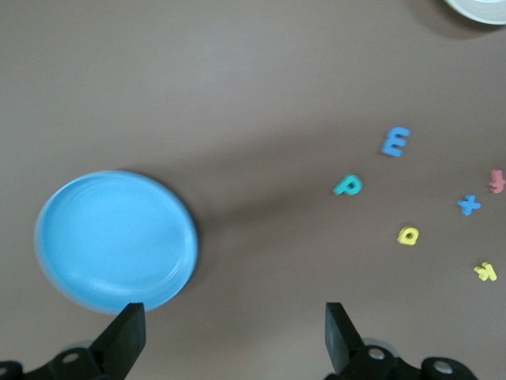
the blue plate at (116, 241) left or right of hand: left
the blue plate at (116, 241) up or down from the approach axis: down
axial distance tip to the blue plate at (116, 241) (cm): 24.4
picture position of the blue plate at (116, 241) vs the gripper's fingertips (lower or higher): higher
